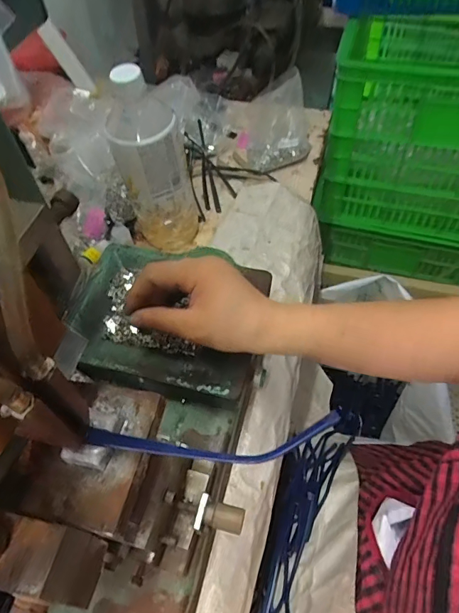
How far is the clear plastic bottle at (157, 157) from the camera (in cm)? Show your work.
Opposite edges: (125, 63), (173, 252)
Actual size ≈ 26.2 cm
Size in the image = sqrt((173 - 125)^2 + (252 - 63)^2) = 195 px
Focal length ≈ 420 px
Depth = focal length * actual size / size in the image = 420 * 26.2 / 195 = 56.4 cm
